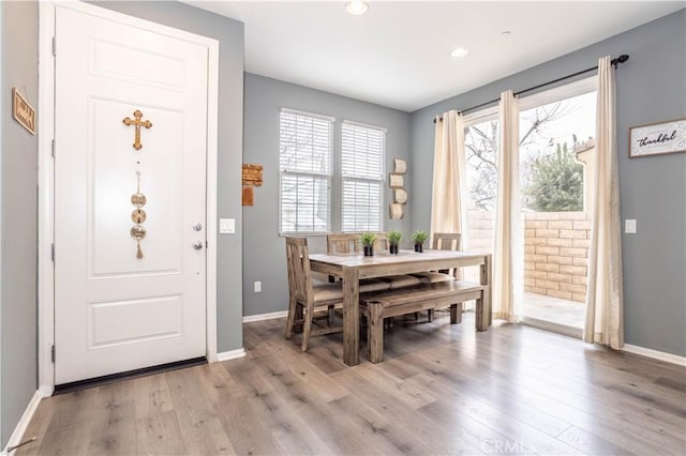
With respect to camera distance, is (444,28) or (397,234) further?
(397,234)

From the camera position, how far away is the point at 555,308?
3.89 m

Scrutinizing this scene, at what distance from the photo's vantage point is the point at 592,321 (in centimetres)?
303

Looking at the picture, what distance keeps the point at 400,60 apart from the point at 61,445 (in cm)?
390

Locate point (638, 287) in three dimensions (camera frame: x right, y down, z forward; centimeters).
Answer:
(251, 51, 288)

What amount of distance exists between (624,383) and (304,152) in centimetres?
366

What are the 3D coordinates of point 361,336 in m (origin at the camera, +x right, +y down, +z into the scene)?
(0.18, 1.06, 3.31)

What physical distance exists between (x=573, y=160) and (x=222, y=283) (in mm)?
3594

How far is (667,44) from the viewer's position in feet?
8.95

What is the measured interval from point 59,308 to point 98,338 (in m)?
0.30

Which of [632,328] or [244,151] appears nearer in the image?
[632,328]

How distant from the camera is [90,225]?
7.44 ft

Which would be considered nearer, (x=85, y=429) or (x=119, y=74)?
(x=85, y=429)

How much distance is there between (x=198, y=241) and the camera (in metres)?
2.62

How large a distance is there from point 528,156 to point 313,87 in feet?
8.77

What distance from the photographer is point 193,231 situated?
260 cm

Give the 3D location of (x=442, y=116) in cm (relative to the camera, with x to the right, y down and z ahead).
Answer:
(134, -152, 459)

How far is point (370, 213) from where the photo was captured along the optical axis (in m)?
4.80

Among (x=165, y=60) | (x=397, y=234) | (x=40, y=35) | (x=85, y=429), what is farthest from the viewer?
(x=397, y=234)

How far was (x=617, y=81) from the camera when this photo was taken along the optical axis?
2996 mm

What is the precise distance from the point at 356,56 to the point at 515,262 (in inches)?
109

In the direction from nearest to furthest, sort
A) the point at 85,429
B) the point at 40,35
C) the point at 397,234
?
the point at 85,429 → the point at 40,35 → the point at 397,234

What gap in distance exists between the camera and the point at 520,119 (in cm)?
385
